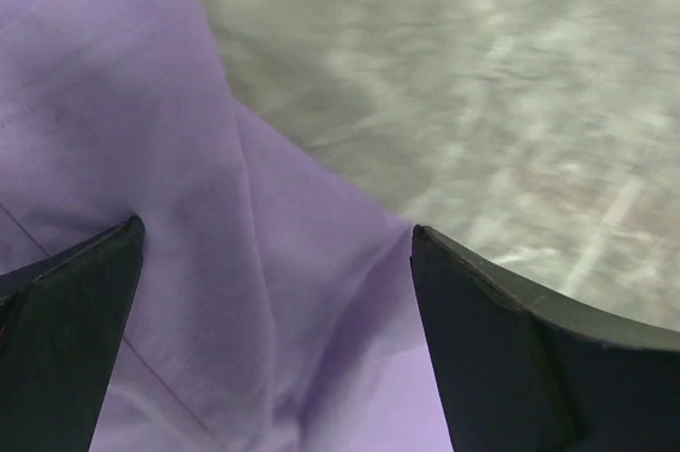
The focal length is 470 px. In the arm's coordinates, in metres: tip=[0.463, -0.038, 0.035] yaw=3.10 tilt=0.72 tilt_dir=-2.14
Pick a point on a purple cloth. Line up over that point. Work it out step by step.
Purple cloth: pixel (210, 283)
Going straight down, the gripper lands at: (256, 215)
Gap right in the image ≈ -0.017 m
Gap up in the image ≈ -0.022 m
Image right, in the arm's axes = (cos(yaw), sin(yaw)) = (cos(3.10), sin(3.10)) = (-0.999, 0.042)
Image up, in the arm's axes = (-sin(yaw), cos(yaw)) = (-0.042, -0.999)
Move = gap right × image right + gap up × image up = -0.017 × (-0.999, 0.042) + (-0.022) × (-0.042, -0.999) = (0.018, 0.021) m
Target = tip + move = (0.463, -0.038) + (0.018, 0.021) = (0.481, -0.017) m
Distance to move = √(0.018² + 0.021²) = 0.028 m
Lined up to begin with (within 0.02 m)? 0.028 ≥ 0.02, so no
